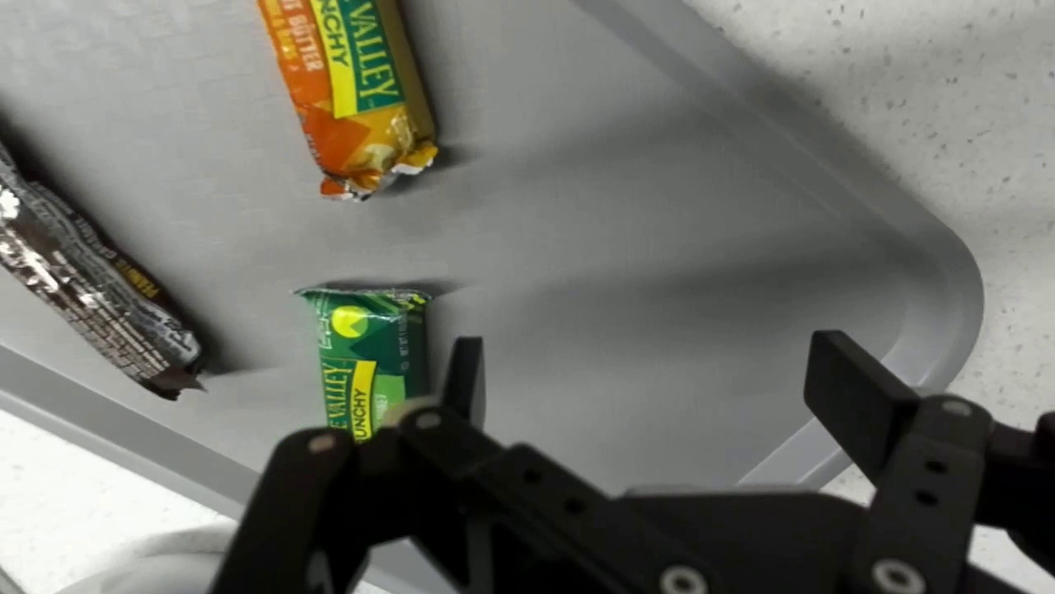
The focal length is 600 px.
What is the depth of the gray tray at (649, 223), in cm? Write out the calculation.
Physical size ≈ 33.3 cm
Opposite edges: (138, 257), (971, 257)
Apparent size = 971 - 138 = 833 px
Distance = focal length * physical size / apparent size = 600 * 33.3 / 833 = 24.0 cm
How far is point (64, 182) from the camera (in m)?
0.239
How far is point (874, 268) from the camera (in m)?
0.247
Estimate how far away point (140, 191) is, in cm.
24.1
